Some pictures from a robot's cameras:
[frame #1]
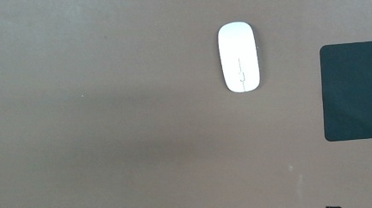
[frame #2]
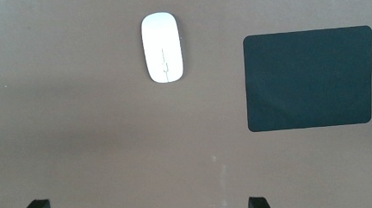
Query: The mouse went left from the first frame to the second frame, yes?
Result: Yes.
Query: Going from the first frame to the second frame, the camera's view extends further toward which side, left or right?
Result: Right.
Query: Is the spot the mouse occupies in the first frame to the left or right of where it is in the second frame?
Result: Right.
